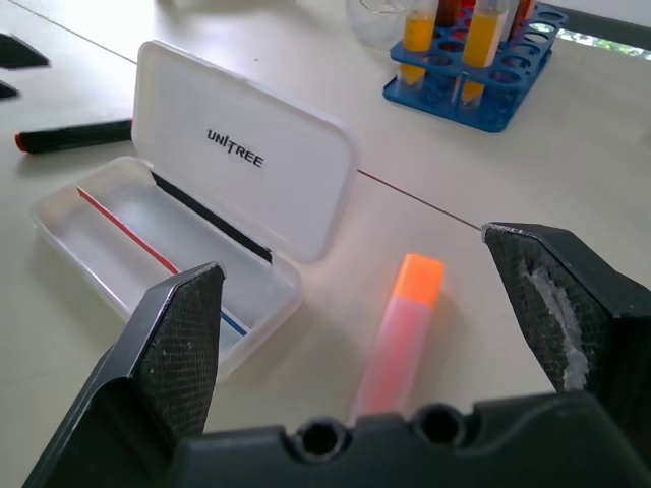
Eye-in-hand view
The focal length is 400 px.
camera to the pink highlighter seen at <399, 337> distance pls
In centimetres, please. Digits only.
22.9
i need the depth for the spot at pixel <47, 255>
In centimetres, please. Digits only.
25.2
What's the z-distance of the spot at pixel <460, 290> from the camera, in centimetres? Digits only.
26.8
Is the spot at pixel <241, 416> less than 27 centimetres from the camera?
Yes.
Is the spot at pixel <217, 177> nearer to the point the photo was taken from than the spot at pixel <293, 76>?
Yes.
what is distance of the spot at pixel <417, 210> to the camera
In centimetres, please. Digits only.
31.7
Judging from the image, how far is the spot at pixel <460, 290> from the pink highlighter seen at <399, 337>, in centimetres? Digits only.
6.6
